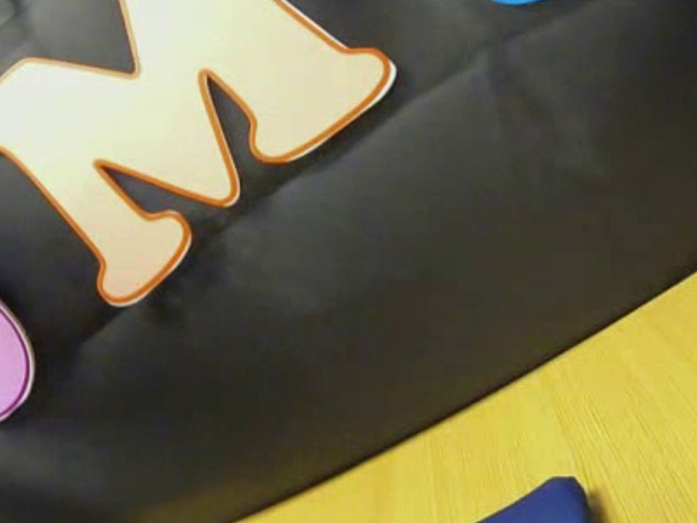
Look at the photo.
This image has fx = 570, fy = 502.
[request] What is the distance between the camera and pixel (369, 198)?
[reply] Around 54.9 centimetres
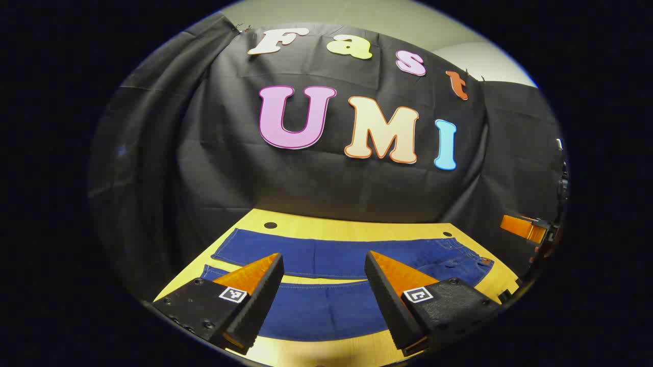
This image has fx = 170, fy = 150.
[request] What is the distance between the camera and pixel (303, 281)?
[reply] Around 32.8 centimetres
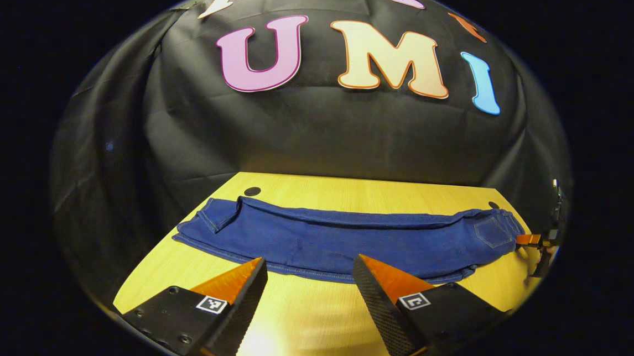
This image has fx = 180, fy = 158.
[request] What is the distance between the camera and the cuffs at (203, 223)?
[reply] Around 39.1 centimetres
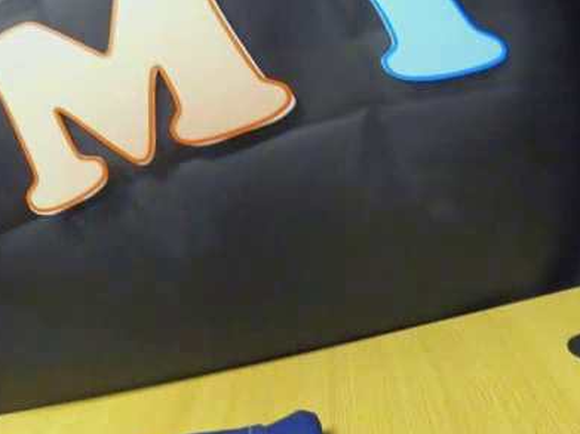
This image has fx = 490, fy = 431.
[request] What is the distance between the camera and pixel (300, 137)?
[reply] Around 61.8 centimetres
